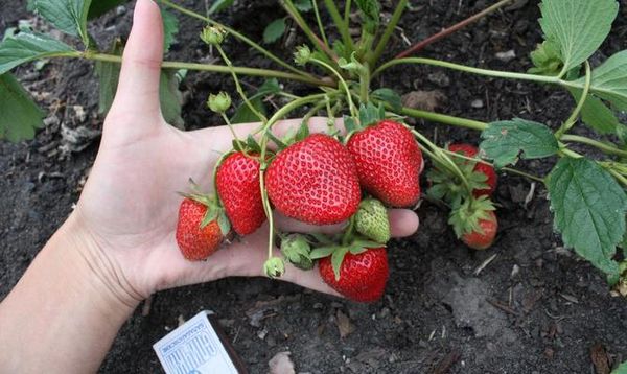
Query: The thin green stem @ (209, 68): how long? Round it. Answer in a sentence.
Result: It's 18 cm long.
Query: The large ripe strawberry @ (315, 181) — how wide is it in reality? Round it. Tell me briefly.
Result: roughly 5 cm
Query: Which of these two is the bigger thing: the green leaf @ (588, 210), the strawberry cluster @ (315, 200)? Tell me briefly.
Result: Larger one: the strawberry cluster.
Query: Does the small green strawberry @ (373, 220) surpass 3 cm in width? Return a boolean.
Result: false
